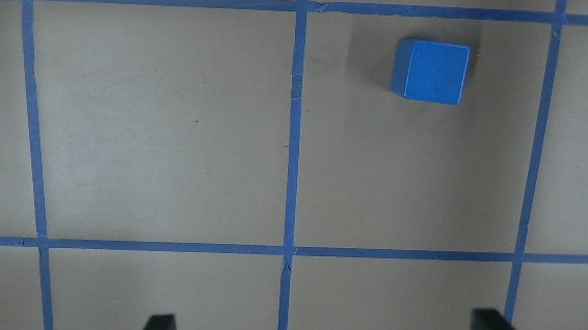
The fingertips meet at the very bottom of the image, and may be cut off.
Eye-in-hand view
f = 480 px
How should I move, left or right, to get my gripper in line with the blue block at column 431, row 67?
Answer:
right
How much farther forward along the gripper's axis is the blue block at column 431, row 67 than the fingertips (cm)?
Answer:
25.7 cm
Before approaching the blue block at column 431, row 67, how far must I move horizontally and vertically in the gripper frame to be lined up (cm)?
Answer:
right 11.0 cm / up 9.7 cm
